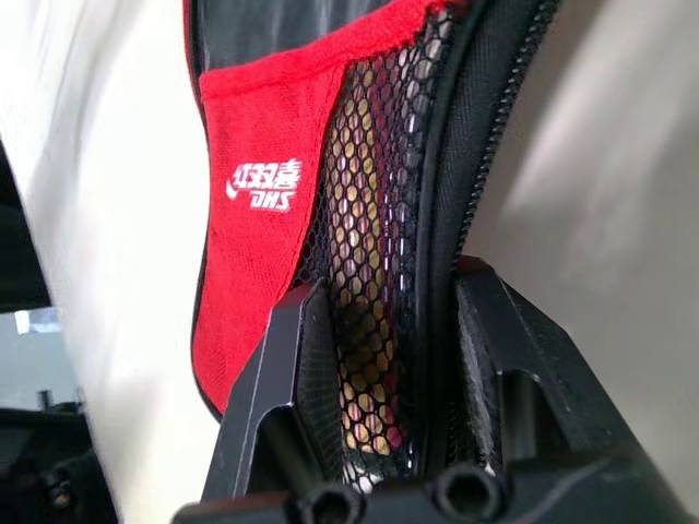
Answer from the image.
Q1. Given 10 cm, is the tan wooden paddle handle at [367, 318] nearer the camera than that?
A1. yes

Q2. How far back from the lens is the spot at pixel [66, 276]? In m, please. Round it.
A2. roughly 0.28 m

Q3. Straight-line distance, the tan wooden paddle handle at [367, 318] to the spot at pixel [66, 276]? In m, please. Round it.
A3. roughly 0.27 m

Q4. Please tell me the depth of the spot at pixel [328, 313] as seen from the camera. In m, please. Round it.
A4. roughly 0.09 m

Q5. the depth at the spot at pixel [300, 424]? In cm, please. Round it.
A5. roughly 6 cm

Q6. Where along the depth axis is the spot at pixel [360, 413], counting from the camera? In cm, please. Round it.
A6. roughly 9 cm

